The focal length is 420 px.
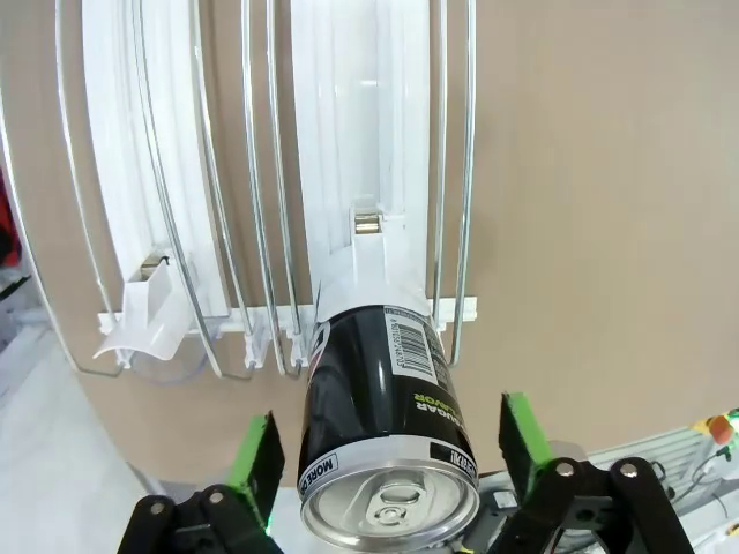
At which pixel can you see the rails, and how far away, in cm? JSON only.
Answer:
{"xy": [468, 173], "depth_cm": 21.3}

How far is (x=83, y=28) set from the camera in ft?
0.49

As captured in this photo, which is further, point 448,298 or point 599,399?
point 599,399

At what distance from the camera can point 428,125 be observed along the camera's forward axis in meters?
0.20

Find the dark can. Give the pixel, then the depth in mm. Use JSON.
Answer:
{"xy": [388, 404], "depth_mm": 115}

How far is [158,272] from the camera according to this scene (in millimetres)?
197

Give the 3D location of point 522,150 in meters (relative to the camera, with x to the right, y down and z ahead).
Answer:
(0.078, -0.081, 0.208)

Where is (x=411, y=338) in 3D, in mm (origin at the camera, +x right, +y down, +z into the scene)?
(12, 14, 148)

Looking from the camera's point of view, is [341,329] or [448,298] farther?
[448,298]

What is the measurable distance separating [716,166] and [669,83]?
7.5 centimetres

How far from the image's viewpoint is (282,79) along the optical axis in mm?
181

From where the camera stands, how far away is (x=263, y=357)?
0.26m

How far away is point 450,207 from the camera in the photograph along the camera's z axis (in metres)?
0.22

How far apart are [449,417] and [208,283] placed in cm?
16.7

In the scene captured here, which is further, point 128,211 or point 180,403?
point 180,403

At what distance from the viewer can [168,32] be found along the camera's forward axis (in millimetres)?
160

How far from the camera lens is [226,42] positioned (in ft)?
0.55

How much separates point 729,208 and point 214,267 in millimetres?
359

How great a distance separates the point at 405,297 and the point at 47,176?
0.23m
